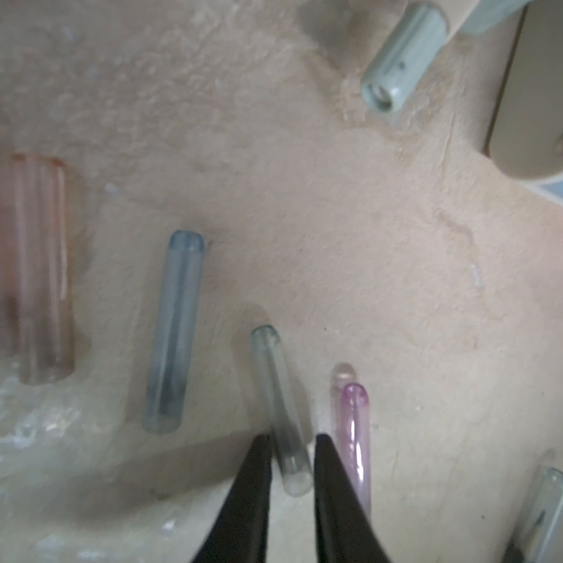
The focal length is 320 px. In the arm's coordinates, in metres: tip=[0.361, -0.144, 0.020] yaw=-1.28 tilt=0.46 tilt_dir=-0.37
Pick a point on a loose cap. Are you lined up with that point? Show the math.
Loose cap: at (279, 409)
Spot straight below the gripper: (296, 451)
Gap right in the image ≈ -0.006 m
Gap up in the image ≈ 0.015 m
Image right, in the arm's axes = (cos(yaw), sin(yaw)) = (cos(-1.28), sin(-1.28)) = (0.287, -0.958)
Image up, in the arm's axes = (-sin(yaw), cos(yaw)) = (0.958, 0.287)
Move = gap right * image right + gap up * image up = -0.006 * (0.287, -0.958) + 0.015 * (0.958, 0.287) = (0.013, 0.010) m
New position = tip + move = (0.361, -0.144) + (0.013, 0.010) = (0.374, -0.134) m
Length of the move = sqrt(0.013^2 + 0.010^2) = 0.016 m
Lined up (within 0.02 m)? 0.016 < 0.02, so yes
